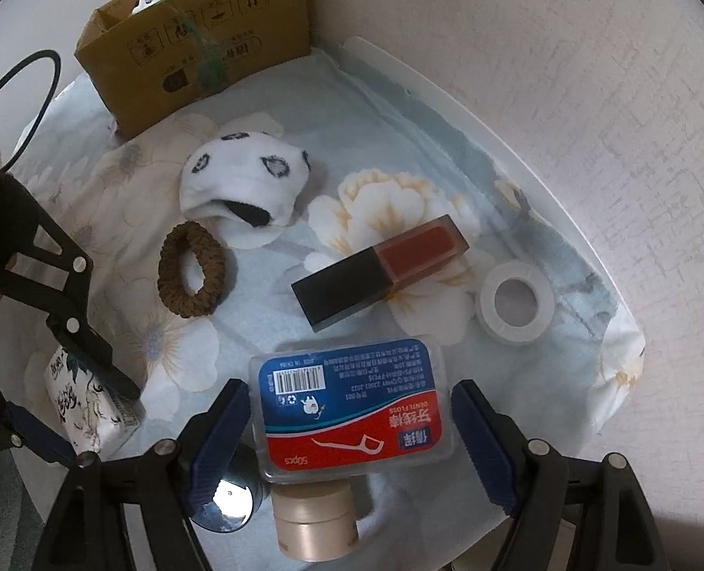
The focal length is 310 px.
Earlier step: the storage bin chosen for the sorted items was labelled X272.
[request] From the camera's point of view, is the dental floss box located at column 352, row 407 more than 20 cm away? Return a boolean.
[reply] False
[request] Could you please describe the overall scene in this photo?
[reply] A gripper is reaching over a cloth-covered surface beside a pale wall, with a plastic box of dental floss picks between its jaws. Around it lie a lip gloss tube, a hair tie, a roll of tape, a bundled piece of fabric and a small jar. A cardboard box stands at the back.
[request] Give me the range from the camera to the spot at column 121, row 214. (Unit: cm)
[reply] About 16.0 cm
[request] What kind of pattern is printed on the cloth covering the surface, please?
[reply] Large flowers
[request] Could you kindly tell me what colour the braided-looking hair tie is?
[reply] Brown
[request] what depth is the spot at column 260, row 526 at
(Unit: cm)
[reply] About 11.1 cm
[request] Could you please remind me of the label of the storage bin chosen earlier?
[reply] X272
